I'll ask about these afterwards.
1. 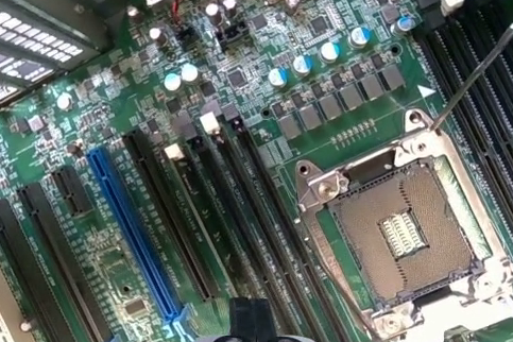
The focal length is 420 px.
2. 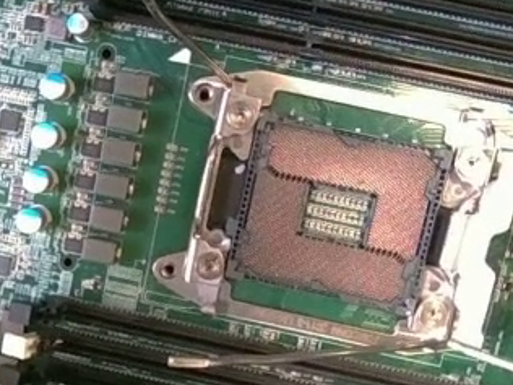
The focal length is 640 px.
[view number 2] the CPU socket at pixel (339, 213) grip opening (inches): 2.3
